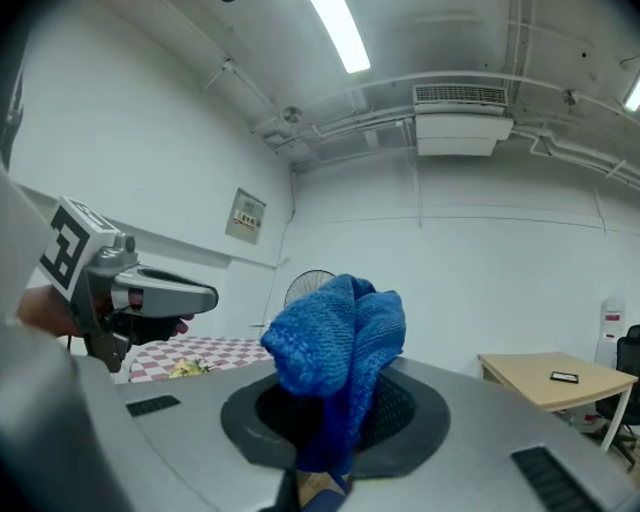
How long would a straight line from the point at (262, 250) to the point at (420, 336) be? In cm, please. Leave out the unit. 203
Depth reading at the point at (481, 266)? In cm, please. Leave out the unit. 127
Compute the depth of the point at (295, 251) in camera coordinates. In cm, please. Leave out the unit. 237
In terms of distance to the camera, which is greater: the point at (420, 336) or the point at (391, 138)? point at (391, 138)
